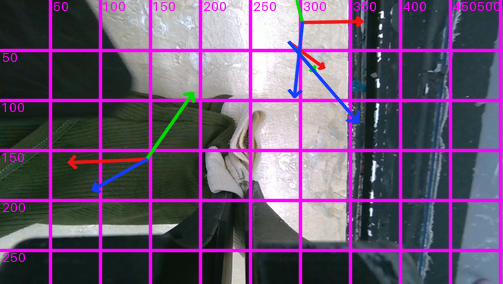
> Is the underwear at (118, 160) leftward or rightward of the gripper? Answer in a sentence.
For alignment with the underwear at (118, 160), the direction of travel is left.
